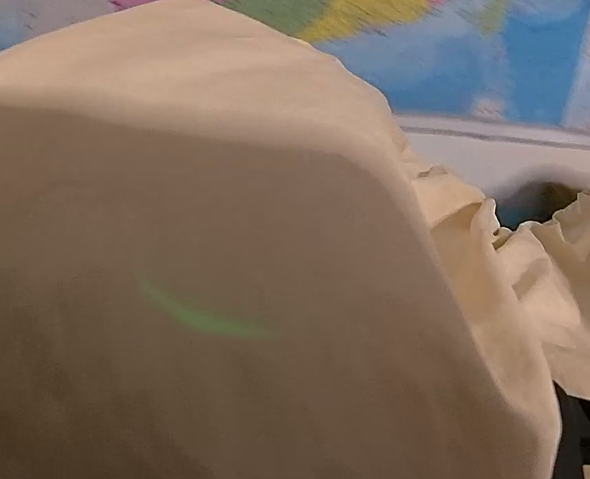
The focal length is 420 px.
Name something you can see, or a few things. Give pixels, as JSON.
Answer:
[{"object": "large cream garment", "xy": [179, 269]}]

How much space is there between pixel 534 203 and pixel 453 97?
16.4 cm

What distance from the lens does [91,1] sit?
28.2 centimetres

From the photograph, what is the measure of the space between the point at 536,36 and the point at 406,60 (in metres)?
0.120

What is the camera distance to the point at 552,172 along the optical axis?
0.374 m

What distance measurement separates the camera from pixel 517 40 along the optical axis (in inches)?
11.42

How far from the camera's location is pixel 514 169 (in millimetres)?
374

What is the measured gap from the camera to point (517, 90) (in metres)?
0.320

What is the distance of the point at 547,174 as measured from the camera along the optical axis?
37.6 cm

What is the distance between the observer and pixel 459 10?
0.279m

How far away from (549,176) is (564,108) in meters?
0.080

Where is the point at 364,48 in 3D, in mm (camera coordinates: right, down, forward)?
(51, -150, 306)

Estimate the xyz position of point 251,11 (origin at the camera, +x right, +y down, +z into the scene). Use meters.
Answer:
(-0.040, -0.171, 0.289)

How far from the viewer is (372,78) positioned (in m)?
0.321
